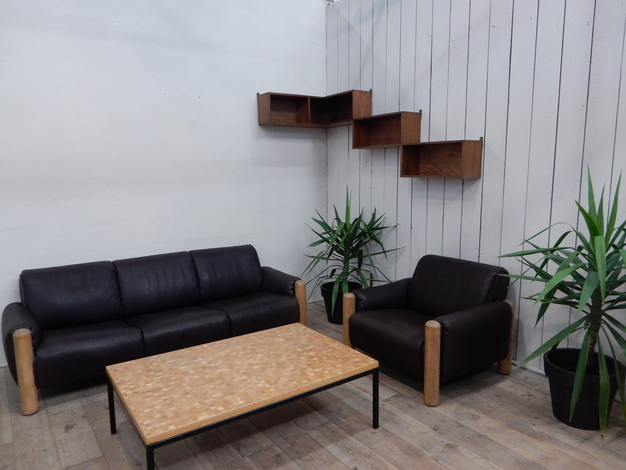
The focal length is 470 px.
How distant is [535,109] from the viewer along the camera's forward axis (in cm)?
310

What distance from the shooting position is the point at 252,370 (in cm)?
250

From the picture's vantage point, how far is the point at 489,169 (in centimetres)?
340

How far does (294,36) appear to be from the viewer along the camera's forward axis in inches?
180

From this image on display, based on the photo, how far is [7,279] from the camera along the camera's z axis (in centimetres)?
343

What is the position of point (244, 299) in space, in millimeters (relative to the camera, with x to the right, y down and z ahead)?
(-565, 530, 3836)

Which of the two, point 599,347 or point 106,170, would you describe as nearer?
point 599,347

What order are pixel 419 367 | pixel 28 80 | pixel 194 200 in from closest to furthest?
pixel 419 367 → pixel 28 80 → pixel 194 200

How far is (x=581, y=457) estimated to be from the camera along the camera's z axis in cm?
230

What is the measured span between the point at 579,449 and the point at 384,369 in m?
1.32

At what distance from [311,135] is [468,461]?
3.39 metres

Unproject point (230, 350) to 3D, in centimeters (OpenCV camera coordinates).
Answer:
(-49, 69, 278)

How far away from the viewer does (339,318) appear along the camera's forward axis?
4.31m

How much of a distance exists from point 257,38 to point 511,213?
9.03 ft

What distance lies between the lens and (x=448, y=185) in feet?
12.2

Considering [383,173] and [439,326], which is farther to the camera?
[383,173]

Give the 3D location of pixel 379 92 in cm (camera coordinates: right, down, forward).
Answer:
(60, -129, 425)

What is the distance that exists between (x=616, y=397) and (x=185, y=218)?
3.42 m

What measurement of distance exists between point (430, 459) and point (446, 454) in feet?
0.33

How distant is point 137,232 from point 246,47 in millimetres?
1943

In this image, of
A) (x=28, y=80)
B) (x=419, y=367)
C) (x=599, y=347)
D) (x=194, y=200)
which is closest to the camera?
(x=599, y=347)

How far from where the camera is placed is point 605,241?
2361 millimetres

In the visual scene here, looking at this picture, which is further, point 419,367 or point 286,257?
point 286,257
